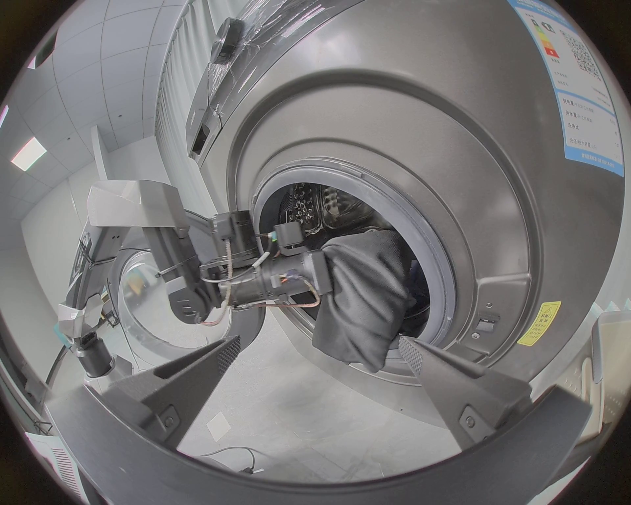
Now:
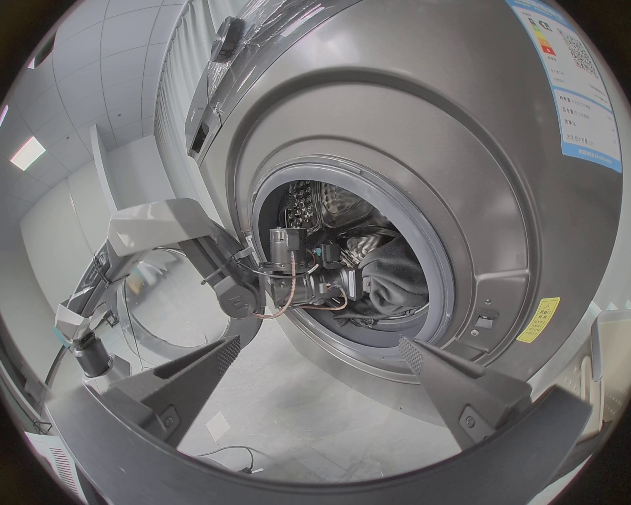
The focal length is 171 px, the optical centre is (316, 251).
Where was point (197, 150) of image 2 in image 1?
[198, 151]
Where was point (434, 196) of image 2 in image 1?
[436, 199]
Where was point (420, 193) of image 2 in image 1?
[422, 196]
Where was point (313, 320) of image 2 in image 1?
[312, 320]
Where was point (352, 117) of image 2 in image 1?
[353, 119]
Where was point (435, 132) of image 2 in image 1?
[437, 134]
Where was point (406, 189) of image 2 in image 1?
[407, 192]
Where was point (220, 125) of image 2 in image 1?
[221, 127]
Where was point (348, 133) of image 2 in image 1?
[349, 135]
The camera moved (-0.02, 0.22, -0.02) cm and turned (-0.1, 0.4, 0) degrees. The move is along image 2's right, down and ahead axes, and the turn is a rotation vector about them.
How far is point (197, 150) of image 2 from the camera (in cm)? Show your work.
Same point in image 1: (198, 151)
Lens distortion: too large to triangulate
Depth by eye ≈ 28.3 cm
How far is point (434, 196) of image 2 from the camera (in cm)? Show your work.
Same point in image 1: (436, 199)
Lens distortion: too large to triangulate
Depth by eye ≈ 10.1 cm
